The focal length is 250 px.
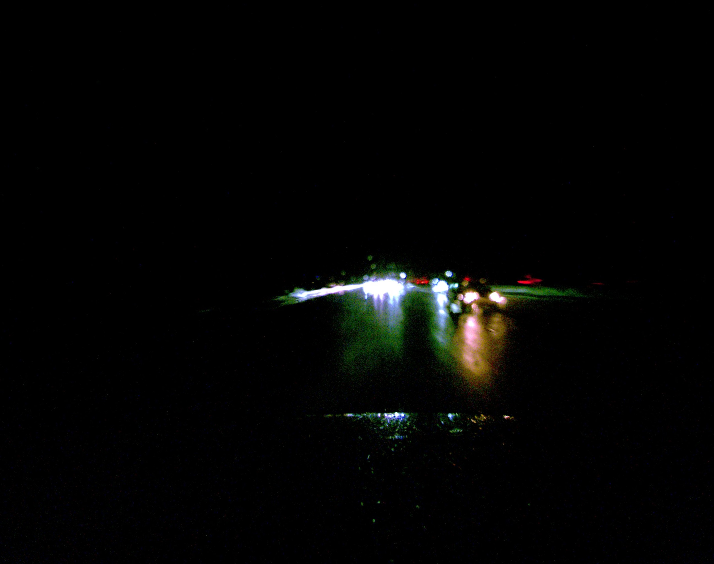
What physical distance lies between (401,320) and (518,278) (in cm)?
6357

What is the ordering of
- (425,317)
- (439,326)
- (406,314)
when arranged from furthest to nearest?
1. (406,314)
2. (425,317)
3. (439,326)

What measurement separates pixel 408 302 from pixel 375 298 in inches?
213

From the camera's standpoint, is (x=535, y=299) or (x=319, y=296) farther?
(x=319, y=296)

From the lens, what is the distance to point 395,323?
9.90 m

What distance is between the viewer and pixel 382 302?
20197 millimetres

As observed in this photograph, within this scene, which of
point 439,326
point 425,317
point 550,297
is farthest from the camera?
point 550,297

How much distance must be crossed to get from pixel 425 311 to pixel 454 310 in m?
1.54

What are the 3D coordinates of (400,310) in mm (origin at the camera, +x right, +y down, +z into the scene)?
(2392, 1459, 14148)

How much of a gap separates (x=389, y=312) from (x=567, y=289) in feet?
38.5

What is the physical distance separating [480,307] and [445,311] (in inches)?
98.8

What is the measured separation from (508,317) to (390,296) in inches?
651

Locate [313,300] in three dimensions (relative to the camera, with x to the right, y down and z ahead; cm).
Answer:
(-417, 148, 2309)

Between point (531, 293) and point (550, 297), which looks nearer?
point (550, 297)

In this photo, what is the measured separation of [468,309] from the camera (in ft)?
46.6

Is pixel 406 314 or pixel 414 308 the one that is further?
pixel 414 308

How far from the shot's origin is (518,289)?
20889 mm

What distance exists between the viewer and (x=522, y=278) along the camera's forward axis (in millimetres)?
59947

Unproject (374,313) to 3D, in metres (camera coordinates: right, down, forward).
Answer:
(0.87, 1.53, 13.39)

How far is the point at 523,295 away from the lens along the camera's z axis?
20.1 m

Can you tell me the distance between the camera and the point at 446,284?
1608 cm

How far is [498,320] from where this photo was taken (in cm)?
1015

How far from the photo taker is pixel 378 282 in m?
65.2
